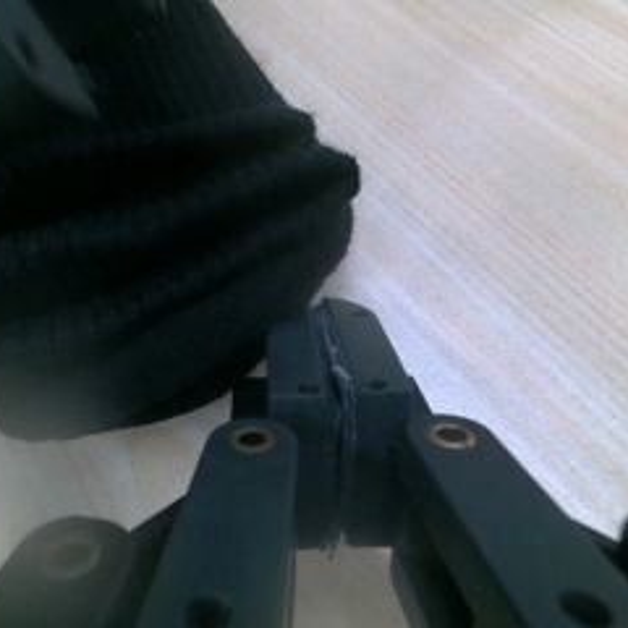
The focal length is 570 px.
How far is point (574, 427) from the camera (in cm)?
10.7
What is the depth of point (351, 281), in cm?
12.3
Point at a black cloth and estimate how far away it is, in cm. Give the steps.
Position in the image: (134, 236)
Edge pixels: (52, 135), (204, 401)
Span in pixels = √((204 − 52)² + (401 − 135)²) = 306 px
Physical span ≈ 4.7 cm
Distance from the camera = focal length × physical span / span in pixels = 570 × 4.7 / 306 = 8.8 cm
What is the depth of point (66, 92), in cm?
7.9
